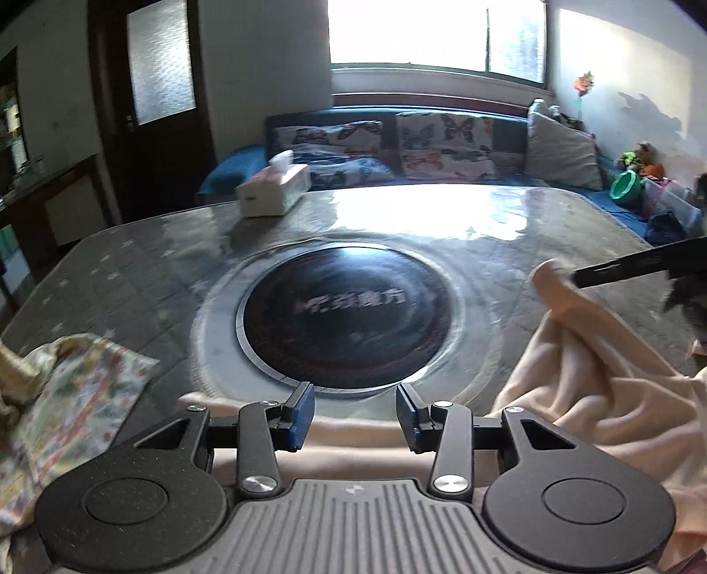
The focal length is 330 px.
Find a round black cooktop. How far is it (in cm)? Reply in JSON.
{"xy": [349, 309], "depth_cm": 32.9}
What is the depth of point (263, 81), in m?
1.563
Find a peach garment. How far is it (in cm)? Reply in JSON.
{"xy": [597, 398], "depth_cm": 20.0}
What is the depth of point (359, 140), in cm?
165.8
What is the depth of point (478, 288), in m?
0.345
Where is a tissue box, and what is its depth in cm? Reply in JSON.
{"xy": [272, 191], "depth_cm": 48.4}
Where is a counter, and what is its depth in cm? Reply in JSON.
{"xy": [133, 274], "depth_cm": 40.2}
